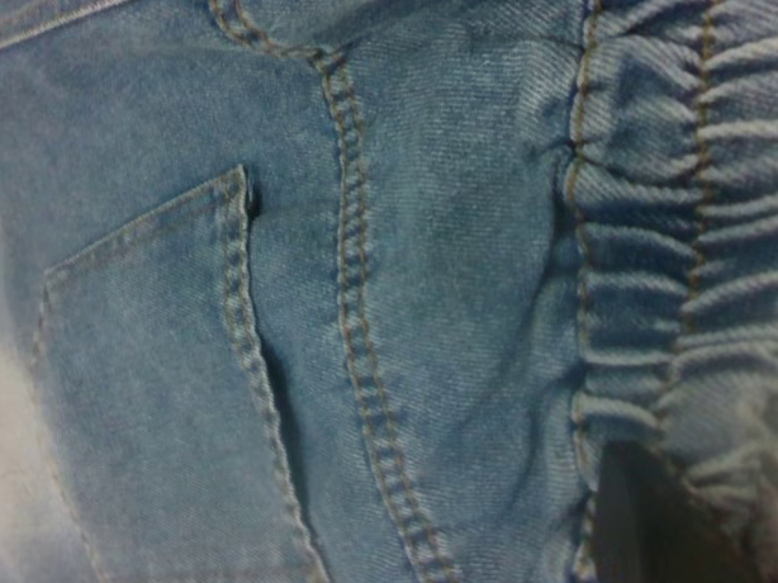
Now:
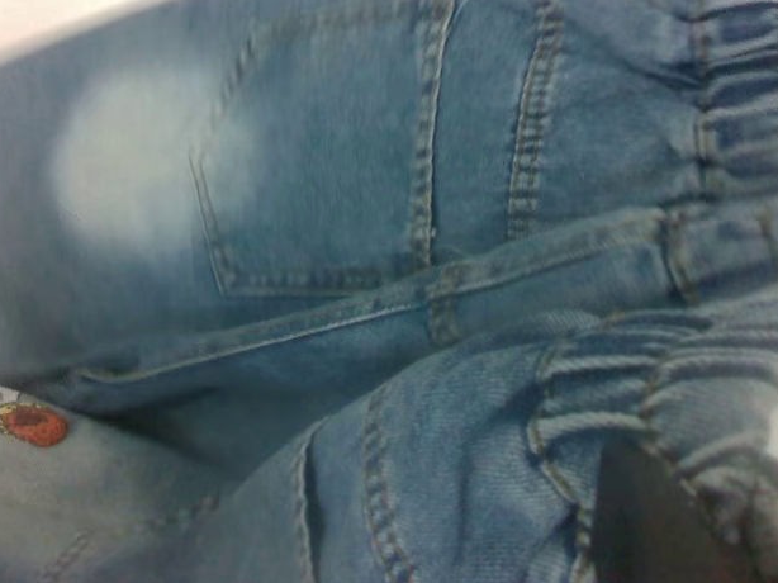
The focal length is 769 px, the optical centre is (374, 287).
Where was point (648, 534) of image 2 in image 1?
on the gripper
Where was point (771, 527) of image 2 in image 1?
on the gripper
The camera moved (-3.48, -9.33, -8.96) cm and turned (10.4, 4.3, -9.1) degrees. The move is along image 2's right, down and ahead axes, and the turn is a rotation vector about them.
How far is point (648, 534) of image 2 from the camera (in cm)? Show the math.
Same point in image 1: it moves with the camera, so can't triangulate
Estimated depth ≈ 9.6 cm
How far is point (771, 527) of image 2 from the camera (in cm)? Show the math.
Same point in image 1: it moves with the camera, so can't triangulate
Estimated depth ≈ 9.7 cm
